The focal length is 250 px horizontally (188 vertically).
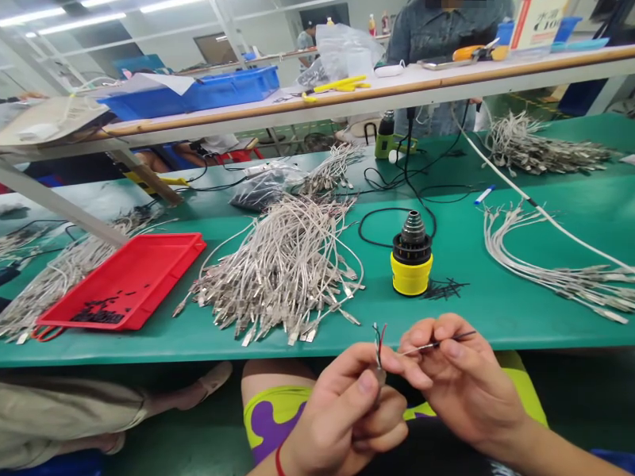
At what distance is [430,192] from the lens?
0.845m

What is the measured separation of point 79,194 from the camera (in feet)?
4.714

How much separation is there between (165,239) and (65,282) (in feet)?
1.018

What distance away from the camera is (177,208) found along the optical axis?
3.679ft

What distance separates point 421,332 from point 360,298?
375mm

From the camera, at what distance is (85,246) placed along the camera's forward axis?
0.972 meters

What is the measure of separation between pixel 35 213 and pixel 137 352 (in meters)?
1.526

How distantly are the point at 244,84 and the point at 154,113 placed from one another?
8.48 inches

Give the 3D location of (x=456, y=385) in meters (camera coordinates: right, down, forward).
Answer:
(0.128, 0.178, 0.220)

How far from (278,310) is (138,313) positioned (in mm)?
349

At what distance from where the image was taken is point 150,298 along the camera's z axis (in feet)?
2.200

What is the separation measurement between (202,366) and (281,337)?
2.857ft

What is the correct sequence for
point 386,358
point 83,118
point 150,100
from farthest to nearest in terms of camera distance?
point 83,118 > point 150,100 > point 386,358

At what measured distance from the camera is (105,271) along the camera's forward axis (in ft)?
2.758

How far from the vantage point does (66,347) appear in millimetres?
675

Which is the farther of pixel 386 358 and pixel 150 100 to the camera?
pixel 150 100

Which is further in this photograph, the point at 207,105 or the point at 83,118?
the point at 83,118

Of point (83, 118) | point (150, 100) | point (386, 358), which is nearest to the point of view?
point (386, 358)

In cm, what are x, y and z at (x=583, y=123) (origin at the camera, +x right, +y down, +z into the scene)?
(115.4, -65.4, 94.8)

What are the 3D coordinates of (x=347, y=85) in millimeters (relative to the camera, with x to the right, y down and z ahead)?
(59, -382, 458)

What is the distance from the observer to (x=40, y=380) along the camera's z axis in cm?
89.7

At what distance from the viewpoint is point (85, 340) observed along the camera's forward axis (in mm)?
676
